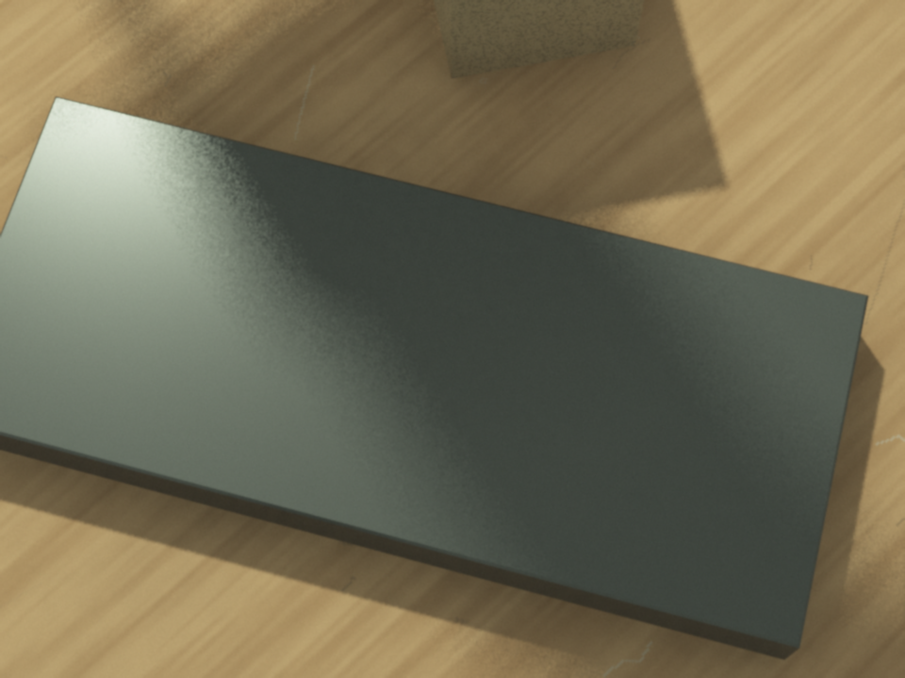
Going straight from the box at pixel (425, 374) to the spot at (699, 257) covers 88 mm.
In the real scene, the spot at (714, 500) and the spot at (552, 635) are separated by 60 mm, point to point.
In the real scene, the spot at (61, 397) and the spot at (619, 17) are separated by 207 mm, point to point.
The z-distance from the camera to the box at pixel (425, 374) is 457 mm.
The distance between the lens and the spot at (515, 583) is 452 mm.
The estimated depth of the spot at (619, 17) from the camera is 500 mm.
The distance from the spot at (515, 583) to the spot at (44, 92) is 220 mm.
